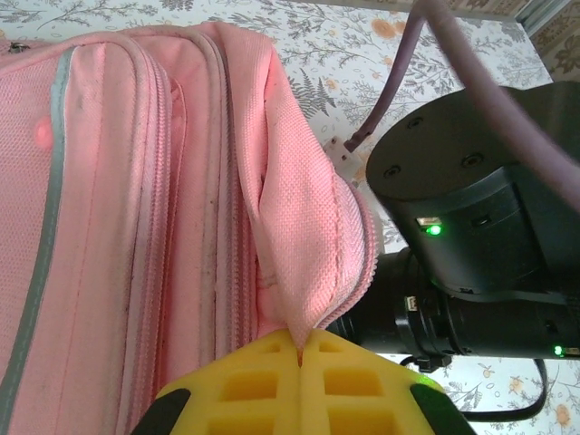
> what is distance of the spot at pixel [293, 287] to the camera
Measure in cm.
8.8 cm.
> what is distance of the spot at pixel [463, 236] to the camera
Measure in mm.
113 mm.
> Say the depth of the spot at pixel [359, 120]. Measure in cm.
46.2 cm.
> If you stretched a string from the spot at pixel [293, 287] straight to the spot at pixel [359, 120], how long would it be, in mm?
410 mm.
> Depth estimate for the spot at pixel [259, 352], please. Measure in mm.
78 mm.
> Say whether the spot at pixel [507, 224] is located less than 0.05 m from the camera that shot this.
No.
